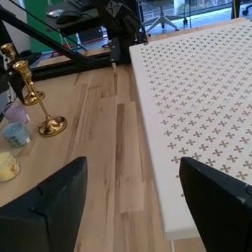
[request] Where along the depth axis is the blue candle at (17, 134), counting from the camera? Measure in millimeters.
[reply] 473
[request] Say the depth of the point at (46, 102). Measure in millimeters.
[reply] 622
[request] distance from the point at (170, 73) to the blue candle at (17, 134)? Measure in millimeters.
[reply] 352
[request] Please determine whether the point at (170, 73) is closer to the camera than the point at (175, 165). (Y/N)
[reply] N
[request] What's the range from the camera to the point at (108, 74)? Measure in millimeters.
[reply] 680
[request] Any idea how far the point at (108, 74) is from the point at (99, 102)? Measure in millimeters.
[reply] 149
